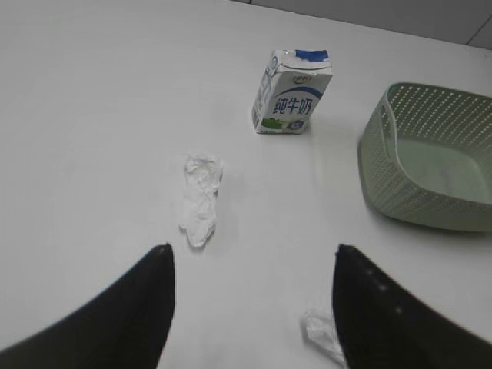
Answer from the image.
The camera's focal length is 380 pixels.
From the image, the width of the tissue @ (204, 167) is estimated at 3.3 centimeters.
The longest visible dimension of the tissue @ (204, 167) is 10.1 centimeters.
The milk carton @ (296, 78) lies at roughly 41.1 centimeters from the camera.
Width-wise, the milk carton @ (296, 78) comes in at 6.9 centimeters.
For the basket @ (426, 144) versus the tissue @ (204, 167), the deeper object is the basket.
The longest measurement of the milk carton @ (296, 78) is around 10.5 centimeters.
